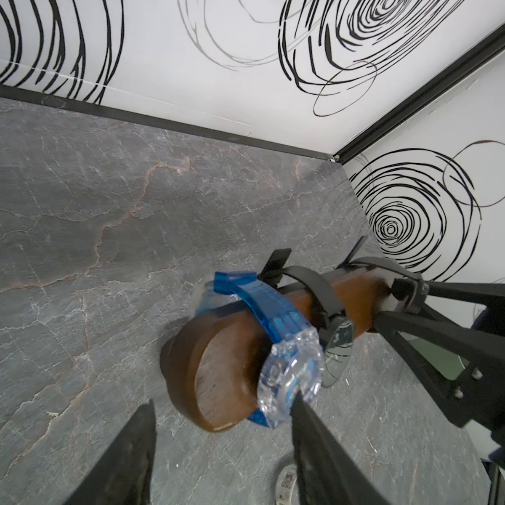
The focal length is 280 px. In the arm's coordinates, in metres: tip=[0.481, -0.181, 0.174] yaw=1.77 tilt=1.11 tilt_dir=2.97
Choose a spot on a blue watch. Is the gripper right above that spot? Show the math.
Blue watch: pixel (291, 380)
Spot straight below the gripper: (192, 416)
Gap right in the picture: about 0.035 m
Gap up in the picture: about 0.012 m
Picture right, in the arm's axes = (cos(yaw), sin(yaw)) = (cos(1.77), sin(1.77)) = (-0.198, 0.980)
Picture up, in the arm's axes = (-sin(yaw), cos(yaw)) = (-0.980, -0.198)
Move = gap right * picture right + gap up * picture up = 0.035 * (-0.198, 0.980) + 0.012 * (-0.980, -0.198) = (-0.019, 0.032) m
Goal = tip + move = (0.481, -0.181) + (-0.019, 0.032) = (0.462, -0.149) m
Length of the move = sqrt((-0.019)^2 + 0.032^2) = 0.037 m
Lined up (within 0.02 m)? 0.037 >= 0.02, so no
